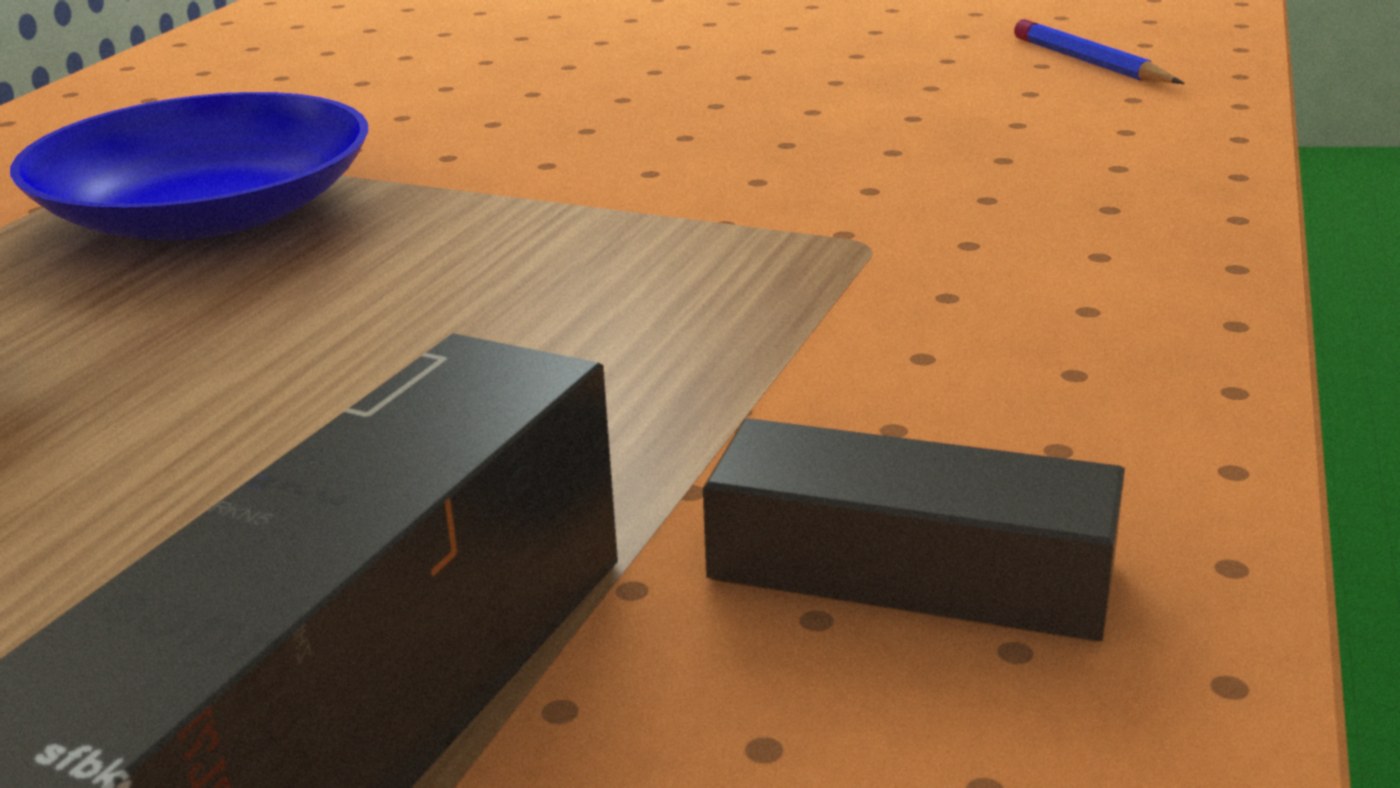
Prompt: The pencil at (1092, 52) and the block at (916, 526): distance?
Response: 407 millimetres.

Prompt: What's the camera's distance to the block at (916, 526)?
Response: 305 millimetres.

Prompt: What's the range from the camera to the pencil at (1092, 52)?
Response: 651 millimetres.

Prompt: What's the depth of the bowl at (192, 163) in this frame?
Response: 565 millimetres.

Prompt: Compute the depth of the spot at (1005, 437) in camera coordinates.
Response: 379 millimetres.

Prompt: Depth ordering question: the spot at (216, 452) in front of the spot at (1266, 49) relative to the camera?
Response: Yes.

